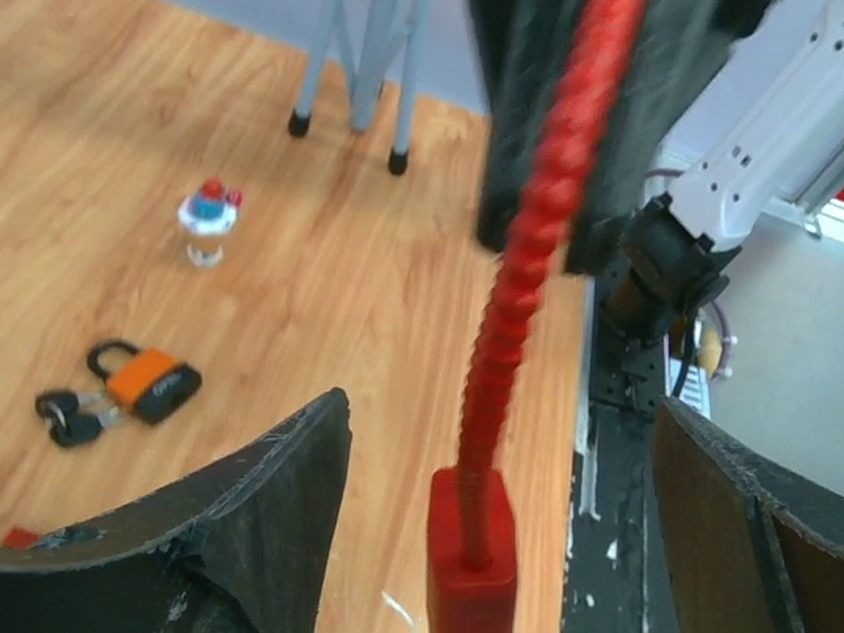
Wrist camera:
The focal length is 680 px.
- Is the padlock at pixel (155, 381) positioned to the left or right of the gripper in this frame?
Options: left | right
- left
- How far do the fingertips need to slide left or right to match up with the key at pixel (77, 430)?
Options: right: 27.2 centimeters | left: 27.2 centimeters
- left: 27.2 centimeters
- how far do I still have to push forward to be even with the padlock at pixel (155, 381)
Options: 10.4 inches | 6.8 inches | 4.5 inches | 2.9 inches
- 6.8 inches
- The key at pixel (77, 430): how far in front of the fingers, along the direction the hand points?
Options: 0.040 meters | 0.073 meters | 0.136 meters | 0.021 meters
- 0.136 meters
